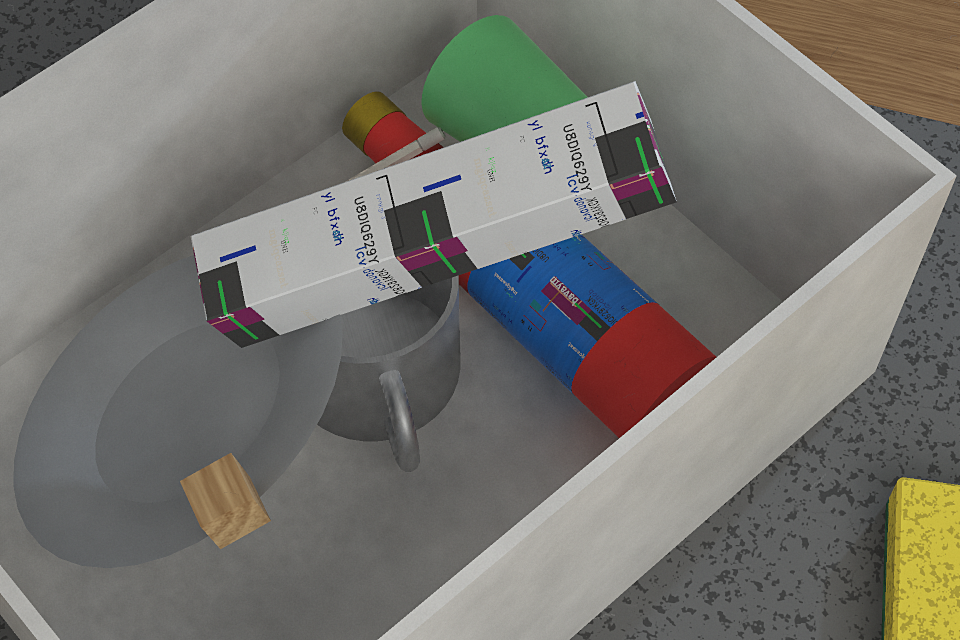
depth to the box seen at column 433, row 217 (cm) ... 70
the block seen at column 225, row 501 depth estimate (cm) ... 67
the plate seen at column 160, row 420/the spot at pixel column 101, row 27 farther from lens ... spot at pixel column 101, row 27
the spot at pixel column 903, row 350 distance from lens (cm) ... 86
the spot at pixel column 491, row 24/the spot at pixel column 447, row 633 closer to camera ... spot at pixel column 447, row 633
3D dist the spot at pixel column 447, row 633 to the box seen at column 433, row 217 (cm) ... 17
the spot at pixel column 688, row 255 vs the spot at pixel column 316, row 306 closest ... spot at pixel column 316, row 306
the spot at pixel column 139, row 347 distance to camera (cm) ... 80
